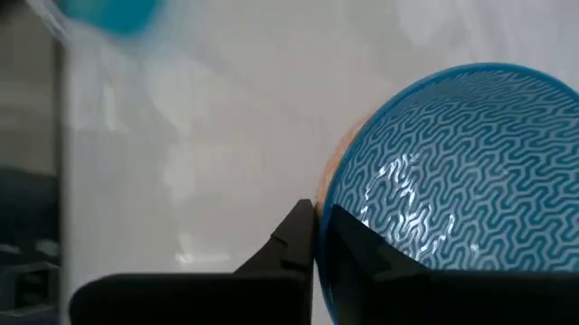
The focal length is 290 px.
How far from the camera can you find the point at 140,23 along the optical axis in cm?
38.5

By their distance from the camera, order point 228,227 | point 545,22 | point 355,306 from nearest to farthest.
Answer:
point 355,306 → point 545,22 → point 228,227

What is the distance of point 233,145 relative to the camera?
289 millimetres

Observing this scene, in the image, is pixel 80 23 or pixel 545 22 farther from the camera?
pixel 80 23

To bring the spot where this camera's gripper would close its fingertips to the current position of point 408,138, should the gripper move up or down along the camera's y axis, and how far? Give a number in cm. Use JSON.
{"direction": "up", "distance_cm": 2.9}

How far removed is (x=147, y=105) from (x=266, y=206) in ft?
0.684

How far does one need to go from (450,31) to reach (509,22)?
1.47 inches

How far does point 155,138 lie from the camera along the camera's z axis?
0.337 metres

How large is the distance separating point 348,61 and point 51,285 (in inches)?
15.28

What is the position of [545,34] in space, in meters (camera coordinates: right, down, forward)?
(0.171, -0.087, 0.195)

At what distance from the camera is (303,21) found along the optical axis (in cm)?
27.9

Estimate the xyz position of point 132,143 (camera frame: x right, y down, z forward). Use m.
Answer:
(-0.190, -0.025, 0.351)

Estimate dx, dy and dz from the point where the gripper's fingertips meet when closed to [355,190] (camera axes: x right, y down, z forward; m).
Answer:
(0.016, -0.008, 0.008)

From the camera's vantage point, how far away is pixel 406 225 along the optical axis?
0.401ft

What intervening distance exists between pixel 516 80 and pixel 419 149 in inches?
1.69

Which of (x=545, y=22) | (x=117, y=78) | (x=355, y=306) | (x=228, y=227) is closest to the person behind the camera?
(x=355, y=306)

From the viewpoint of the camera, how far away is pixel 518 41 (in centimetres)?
20.0

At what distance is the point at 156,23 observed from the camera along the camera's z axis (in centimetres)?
37.4

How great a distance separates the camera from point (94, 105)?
39.9 centimetres

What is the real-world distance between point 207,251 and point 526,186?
0.250 m

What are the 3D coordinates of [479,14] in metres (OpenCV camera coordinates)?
(0.140, -0.110, 0.214)

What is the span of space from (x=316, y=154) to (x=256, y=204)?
0.233ft

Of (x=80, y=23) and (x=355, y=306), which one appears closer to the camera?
(x=355, y=306)

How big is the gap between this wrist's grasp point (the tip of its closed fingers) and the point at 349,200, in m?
0.016

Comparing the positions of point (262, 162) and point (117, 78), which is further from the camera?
point (117, 78)

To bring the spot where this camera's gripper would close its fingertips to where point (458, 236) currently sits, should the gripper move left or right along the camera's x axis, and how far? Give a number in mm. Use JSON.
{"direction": "right", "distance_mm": 60}

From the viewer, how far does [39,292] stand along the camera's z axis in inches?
12.17
